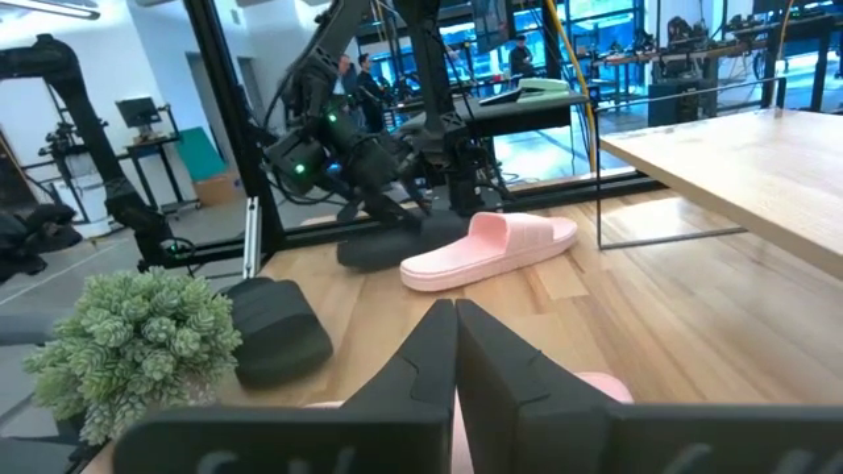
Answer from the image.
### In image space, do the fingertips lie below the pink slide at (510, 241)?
Yes.

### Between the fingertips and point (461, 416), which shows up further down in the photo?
Point (461, 416) is further down in the photo.

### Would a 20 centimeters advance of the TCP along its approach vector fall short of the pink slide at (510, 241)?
yes

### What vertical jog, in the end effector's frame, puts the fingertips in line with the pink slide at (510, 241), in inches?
Move the gripper 5.3 inches down.

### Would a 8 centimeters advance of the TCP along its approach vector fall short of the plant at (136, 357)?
yes

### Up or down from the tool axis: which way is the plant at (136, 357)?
Move down.

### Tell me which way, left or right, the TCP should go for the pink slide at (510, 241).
That's right.

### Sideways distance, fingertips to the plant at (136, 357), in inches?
Looks like 8.6 inches left.

